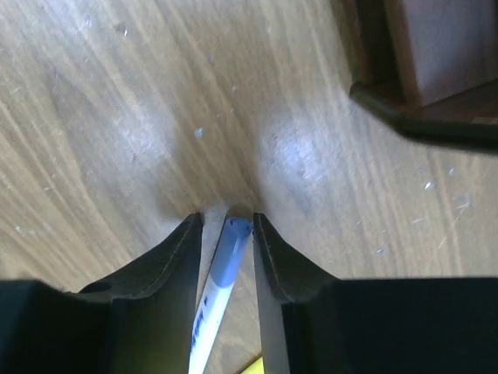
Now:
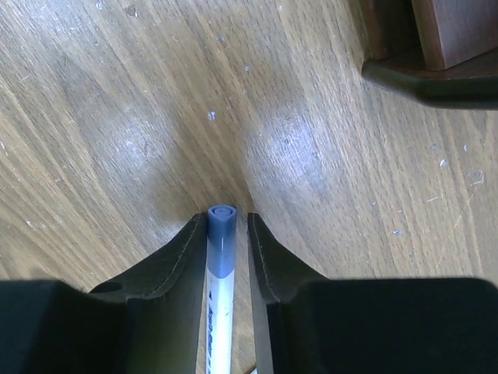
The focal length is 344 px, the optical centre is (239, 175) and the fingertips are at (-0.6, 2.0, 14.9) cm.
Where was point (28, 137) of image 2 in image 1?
[18, 147]
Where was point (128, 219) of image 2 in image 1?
[115, 229]
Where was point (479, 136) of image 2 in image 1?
[465, 161]
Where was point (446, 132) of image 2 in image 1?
[432, 156]
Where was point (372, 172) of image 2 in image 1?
[358, 192]
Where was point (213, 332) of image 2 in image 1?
[199, 337]
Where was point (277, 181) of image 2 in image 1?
[262, 198]
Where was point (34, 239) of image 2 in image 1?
[23, 245]
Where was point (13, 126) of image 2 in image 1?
[4, 135]
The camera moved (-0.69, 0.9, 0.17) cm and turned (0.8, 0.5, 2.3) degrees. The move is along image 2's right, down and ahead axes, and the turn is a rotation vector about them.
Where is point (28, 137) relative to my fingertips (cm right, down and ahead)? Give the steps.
Same point in image 1: (18, 147)
Lens distortion: small
With the camera's turn undone = (18, 147) rotated by (-0.8, -0.5, -2.3) degrees = (13, 161)
Disparity in y = 161 - 137 = 24 px
Pixels from centre = 161 - 175 = -14 px
Depth = (focal length * move down - pixels from centre * move ahead) / disparity = (344 * 0.9 - (-14) * 0.17) / 24 = (309.6 - (-2.38)) / 24 = 311.98 / 24 = 13.0 cm
Right of the camera = (x - centre x) * depth / focal length = (28 - 239) * 13.0 / 344 = -8.0 cm
Down from the camera = (y - centre y) * depth / focal length = (137 - 175) * 13.0 / 344 = -1.4 cm
From the fingertips = (right, down, depth) - fingertips = (-8.0, -1.4, 13.0) - (-0.6, 2.0, 14.9) = (-7.4, -3.4, -1.9) cm
Between the fingers? no
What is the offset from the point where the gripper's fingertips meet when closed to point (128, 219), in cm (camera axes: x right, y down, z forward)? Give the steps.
Same point in image 1: (115, 229)
Lens distortion: small
With the camera's turn undone = (115, 229) rotated by (-0.8, -0.5, -2.3) degrees = (114, 239)
Disparity in y = 239 - 219 = 20 px
Pixels from centre = 239 - 175 = 64 px
Depth = (focal length * move down - pixels from centre * move ahead) / disparity = (344 * 0.9 - 64 * 0.17) / 20 = (309.6 - 10.88) / 20 = 298.72 / 20 = 14.9 cm
Right of the camera = (x - centre x) * depth / focal length = (128 - 239) * 14.9 / 344 = -4.8 cm
Down from the camera = (y - centre y) * depth / focal length = (219 - 175) * 14.9 / 344 = 1.9 cm
From the fingertips = (right, down, depth) - fingertips = (-4.8, 1.9, 14.9) - (-0.6, 2.0, 14.9) = (-4.2, -0.1, 0.0) cm
Between the fingers? maybe
